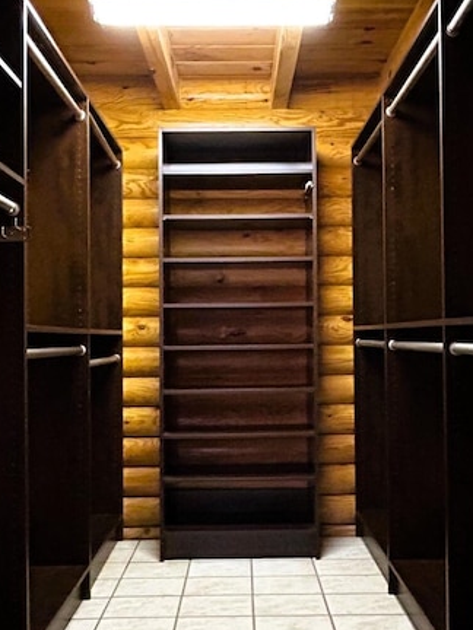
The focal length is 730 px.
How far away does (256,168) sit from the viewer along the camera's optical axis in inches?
146

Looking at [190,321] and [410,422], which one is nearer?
[410,422]

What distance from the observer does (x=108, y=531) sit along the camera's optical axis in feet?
11.8

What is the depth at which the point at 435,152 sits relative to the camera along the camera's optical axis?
2.98 m

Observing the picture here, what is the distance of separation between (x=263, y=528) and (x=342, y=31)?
244 cm

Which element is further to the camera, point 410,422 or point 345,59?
point 345,59

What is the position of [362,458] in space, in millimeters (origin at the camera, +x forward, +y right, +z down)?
(3799, 660, 754)

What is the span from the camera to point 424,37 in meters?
2.48

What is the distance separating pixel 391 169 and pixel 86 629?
85.2 inches

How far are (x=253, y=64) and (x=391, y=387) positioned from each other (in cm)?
192

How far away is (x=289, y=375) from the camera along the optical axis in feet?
13.0

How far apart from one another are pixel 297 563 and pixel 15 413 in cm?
185

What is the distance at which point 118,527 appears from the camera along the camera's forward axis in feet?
12.7

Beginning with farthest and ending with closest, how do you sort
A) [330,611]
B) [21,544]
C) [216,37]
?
[216,37]
[330,611]
[21,544]

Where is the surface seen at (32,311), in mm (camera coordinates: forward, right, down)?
(2943, -821, -12)

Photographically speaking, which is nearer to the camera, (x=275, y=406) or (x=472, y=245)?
(x=472, y=245)

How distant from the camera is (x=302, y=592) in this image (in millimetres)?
3035

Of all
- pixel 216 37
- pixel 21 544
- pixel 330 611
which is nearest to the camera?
pixel 21 544

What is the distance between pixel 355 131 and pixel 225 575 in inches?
96.7

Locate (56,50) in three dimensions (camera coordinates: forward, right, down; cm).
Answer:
(261, -64, -93)

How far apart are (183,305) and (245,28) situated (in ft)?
4.38

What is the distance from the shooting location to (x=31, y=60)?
2.42m

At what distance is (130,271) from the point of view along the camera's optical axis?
4051 mm
